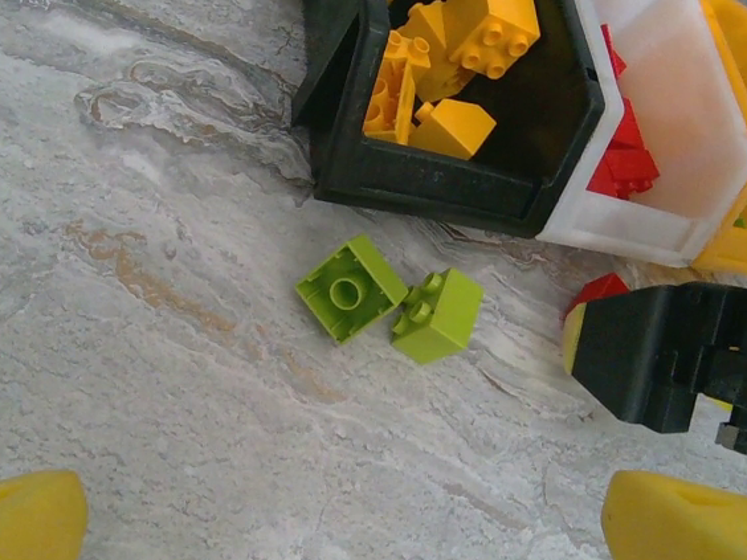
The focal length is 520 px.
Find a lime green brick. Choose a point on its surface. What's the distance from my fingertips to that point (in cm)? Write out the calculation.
Where the fingertips would meet: pixel (343, 500), depth ~ 9.3 cm
Lime green brick: pixel (354, 287), depth ~ 21.0 cm
Ahead = object depth - fingertip depth = 21.0 - 9.3 = 11.7 cm
Right of the fingertips ~ 0.6 cm
Down from the fingertips ~ -4.2 cm
Total distance = sqrt(ahead**2 + right**2 + down**2) = sqrt(11.7**2 + 0.6**2 + (-4.2)**2) = 12.4 cm
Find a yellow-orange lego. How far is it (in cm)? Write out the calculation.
Location: (454, 129)
Edges: (419, 120), (486, 136)
Span in the image = sqrt((486 - 419)**2 + (136 - 120)**2) = 69 px
True span ~ 3.5 cm
Distance from the camera = focal length * true span / span in the image = 520 * 3.5 / 69 = 26.4 cm
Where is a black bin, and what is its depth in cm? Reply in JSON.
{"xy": [546, 105], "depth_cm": 24.8}
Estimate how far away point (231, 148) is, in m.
0.232
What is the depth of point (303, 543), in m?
0.191
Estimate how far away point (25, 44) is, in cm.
20.6
